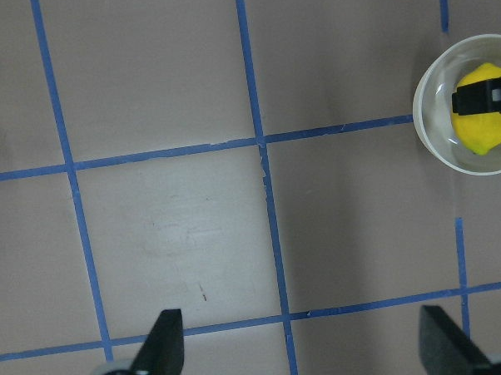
Question: How far does the lemon at (x=481, y=131) sit from the gripper fingertips, in millimetres?
Answer: 365 mm

